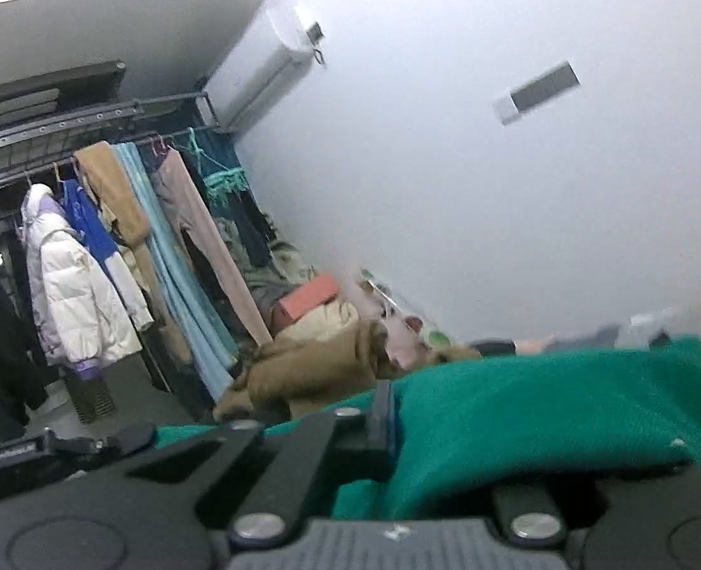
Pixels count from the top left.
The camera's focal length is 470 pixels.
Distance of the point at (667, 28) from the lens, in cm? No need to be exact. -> 113 cm.
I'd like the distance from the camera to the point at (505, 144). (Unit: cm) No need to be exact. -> 165 cm.
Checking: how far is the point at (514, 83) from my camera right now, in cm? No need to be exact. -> 153 cm.
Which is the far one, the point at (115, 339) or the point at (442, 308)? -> The point at (442, 308).
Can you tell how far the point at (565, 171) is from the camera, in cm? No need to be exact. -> 154 cm.
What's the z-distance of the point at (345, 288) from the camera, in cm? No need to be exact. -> 238 cm.
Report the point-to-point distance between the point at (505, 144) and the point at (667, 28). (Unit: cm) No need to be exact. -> 76 cm.
